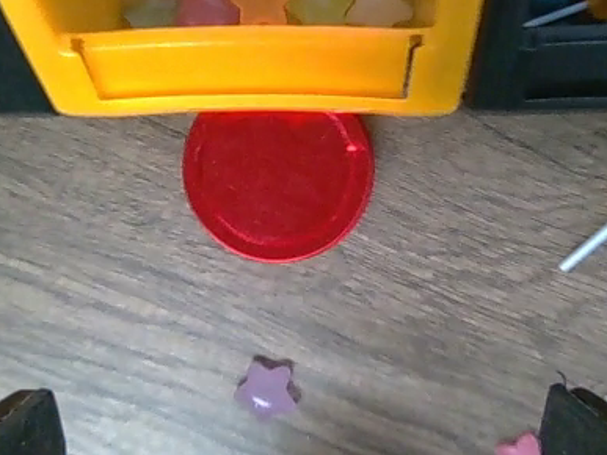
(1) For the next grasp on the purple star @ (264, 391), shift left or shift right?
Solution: That's left.
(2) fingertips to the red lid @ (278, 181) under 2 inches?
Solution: no
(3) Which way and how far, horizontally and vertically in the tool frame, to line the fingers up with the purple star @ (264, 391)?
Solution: Move the gripper 0.5 inches left and 3.1 inches down.
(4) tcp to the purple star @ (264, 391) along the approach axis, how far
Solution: Approx. 3.8 inches.
